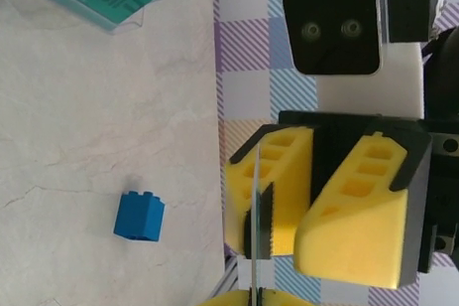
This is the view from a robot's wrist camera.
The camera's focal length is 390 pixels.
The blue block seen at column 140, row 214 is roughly 4 cm across.
